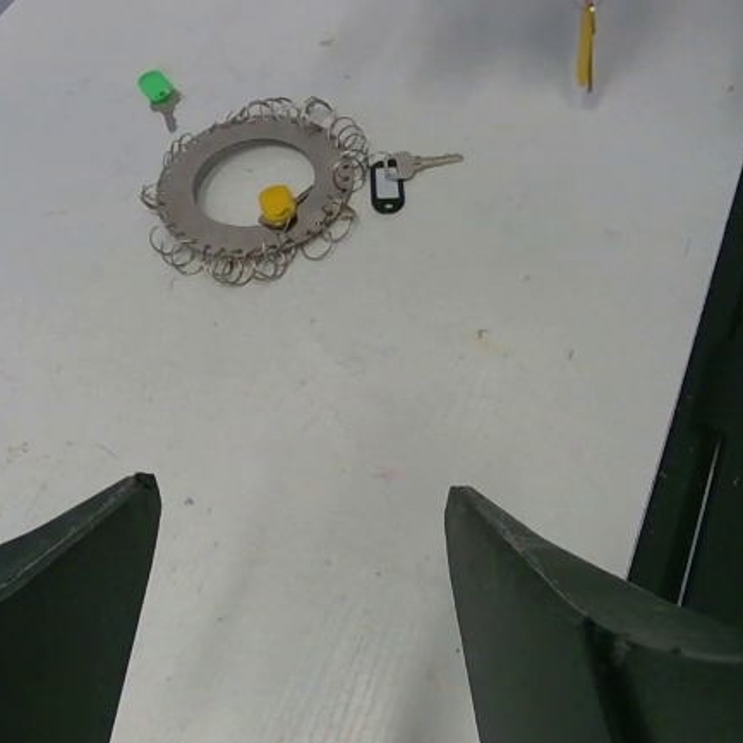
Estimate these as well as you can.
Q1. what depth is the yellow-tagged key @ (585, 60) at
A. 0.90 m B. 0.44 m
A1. B

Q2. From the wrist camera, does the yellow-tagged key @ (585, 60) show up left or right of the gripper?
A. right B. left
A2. A

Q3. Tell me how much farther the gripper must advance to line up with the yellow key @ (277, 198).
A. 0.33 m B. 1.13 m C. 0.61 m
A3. A

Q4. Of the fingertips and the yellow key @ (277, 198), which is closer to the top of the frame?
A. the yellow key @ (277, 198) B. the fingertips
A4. A

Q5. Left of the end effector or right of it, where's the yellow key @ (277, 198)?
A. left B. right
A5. A

